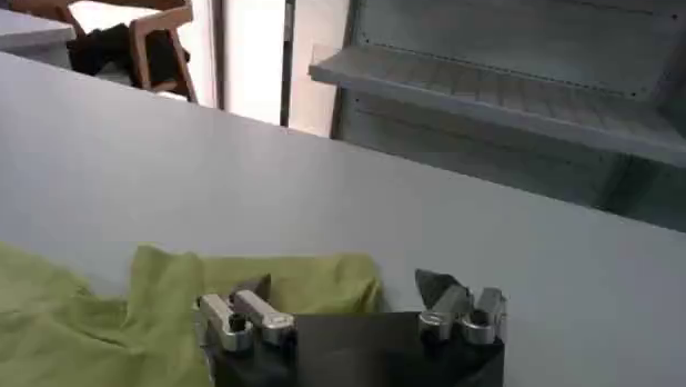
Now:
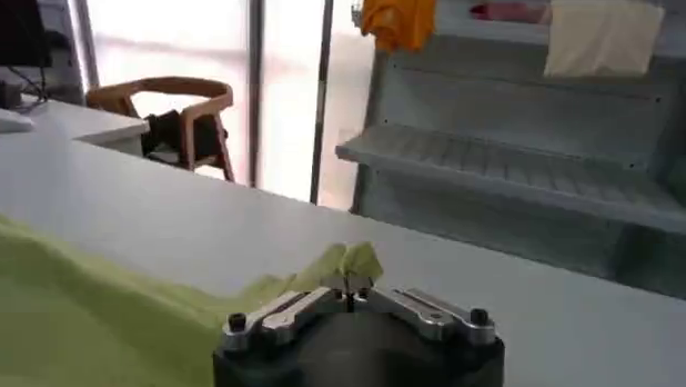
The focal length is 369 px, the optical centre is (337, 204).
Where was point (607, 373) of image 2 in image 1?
[650, 337]
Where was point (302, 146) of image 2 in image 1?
[274, 71]
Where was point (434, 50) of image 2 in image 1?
out of view
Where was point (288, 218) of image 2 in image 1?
[240, 140]
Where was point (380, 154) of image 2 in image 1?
[360, 75]
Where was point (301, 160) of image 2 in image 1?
[273, 87]
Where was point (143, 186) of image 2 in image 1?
[51, 99]
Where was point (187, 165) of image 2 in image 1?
[140, 87]
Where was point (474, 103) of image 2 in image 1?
[468, 20]
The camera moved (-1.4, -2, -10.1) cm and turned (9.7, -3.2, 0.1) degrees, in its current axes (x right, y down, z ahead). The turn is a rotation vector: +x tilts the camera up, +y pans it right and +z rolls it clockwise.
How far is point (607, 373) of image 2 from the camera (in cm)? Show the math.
In image 1: (650, 337)
Lens distortion: small
Corrected for the turn = (650, 337) rotated by (-9.7, 3.2, -0.1) degrees = (717, 422)
Parallax in x = 717 - 607 = 110 px
Pixels from centre = 717 - 337 = 380 px
Depth = (focal length * move right - pixels from centre * move ahead) / parallax = (369 * (-1.4) - 380 * (-10.1)) / 110 = (-516.6 - (-3838)) / 110 = 3321.4 / 110 = 30.2 cm
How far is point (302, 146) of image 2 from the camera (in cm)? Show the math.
In image 1: (274, 71)
Lens distortion: small
Corrected for the turn = (274, 71) rotated by (-9.7, 3.2, -0.1) degrees = (297, 139)
Parallax in y = 139 - 146 = -7 px, too small to triangulate
Depth by eye ~ 181.0 cm
